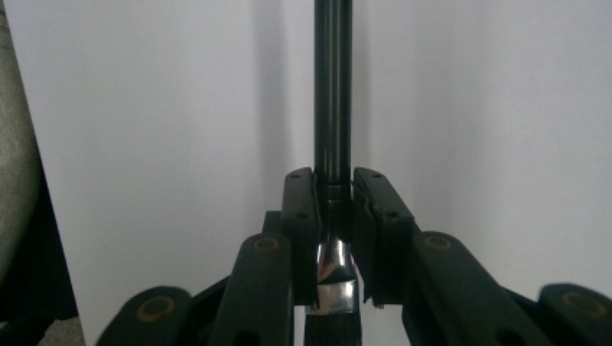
**Question:** I'd like the distance from the camera to the spot at pixel (x=260, y=98). Use a full sentence.
**Answer:** The spot at pixel (x=260, y=98) appears at a camera distance of 5.8 in.

**Question:** The spot at pixel (x=48, y=46) — depth? Use a full sentence.
**Answer:** Along the camera's viewing axis, the spot at pixel (x=48, y=46) is 5.5 in out.

**Question:** Is the slim black brush at (x=332, y=108) farther from the camera than the spot at pixel (x=425, y=225)? Write 1 for yes and 0 for no.
**Answer:** 0

**Question:** How big is the depth gap between the spot at pixel (x=44, y=255) and the spot at pixel (x=233, y=74)? Use a full sentence.
**Answer:** The extra depth of the spot at pixel (x=44, y=255) over the spot at pixel (x=233, y=74) is 4.2 in.

**Question:** How much distance separates the camera from the spot at pixel (x=425, y=169)? Use a full sentence.
**Answer:** Measured from the camera, the spot at pixel (x=425, y=169) is 6.2 in away.

**Question:** what is distance of the spot at pixel (x=609, y=179) to the camera
Use a full sentence.
**Answer:** Judging by eye, the spot at pixel (x=609, y=179) is 6.4 in from the camera.

